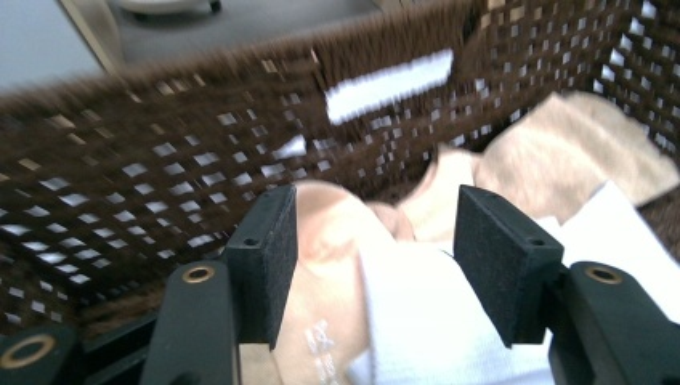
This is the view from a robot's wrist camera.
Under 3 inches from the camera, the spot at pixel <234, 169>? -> No
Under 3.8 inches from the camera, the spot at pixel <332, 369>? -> No
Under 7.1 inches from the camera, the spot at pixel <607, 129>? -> No
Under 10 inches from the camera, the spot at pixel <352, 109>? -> Yes
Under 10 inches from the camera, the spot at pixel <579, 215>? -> Yes
